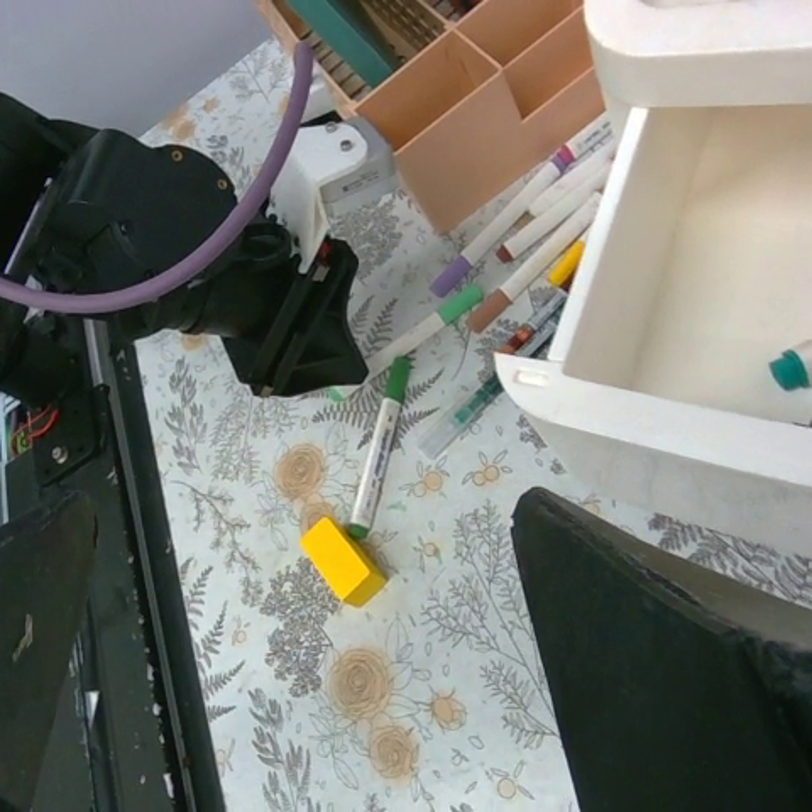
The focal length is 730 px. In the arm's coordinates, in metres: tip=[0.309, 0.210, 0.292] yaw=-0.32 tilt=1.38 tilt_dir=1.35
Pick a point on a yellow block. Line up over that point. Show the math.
Yellow block: at (352, 576)
Going straight down, the gripper lands at: (584, 677)
Error right in the picture ≈ -0.115 m
Error up in the picture ≈ 0.062 m
Picture right, in the arm's axes = (cos(yaw), sin(yaw)) = (cos(-0.32), sin(-0.32)) = (0.949, -0.315)
Picture up, in the arm's axes = (-sin(yaw), cos(yaw)) = (0.315, 0.949)
Move = error right · picture right + error up · picture up = -0.115 · (0.949, -0.315) + 0.062 · (0.315, 0.949) = (-0.090, 0.095) m
Goal = tip + move = (0.309, 0.210) + (-0.090, 0.095) = (0.219, 0.305) m
Distance to move = √((-0.090)² + 0.095²) = 0.131 m
Lined up to begin with (within 0.02 m)? 0.131 ≥ 0.02, so no
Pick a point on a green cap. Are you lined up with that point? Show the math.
Green cap: at (462, 300)
Going straight down, the gripper lands at: (584, 677)
Error right in the picture ≈ -0.034 m
Error up in the picture ≈ 0.239 m
Picture right, in the arm's axes = (cos(yaw), sin(yaw)) = (cos(-0.32), sin(-0.32)) = (0.949, -0.315)
Picture up, in the arm's axes = (-sin(yaw), cos(yaw)) = (0.315, 0.949)
Move = error right · picture right + error up · picture up = -0.034 · (0.949, -0.315) + 0.239 · (0.315, 0.949) = (0.043, 0.238) m
Goal = tip + move = (0.309, 0.210) + (0.043, 0.238) = (0.352, 0.448) m
Distance to move = √(0.043² + 0.238²) = 0.242 m
Lined up (within 0.02 m)? 0.242 ≥ 0.02, so no
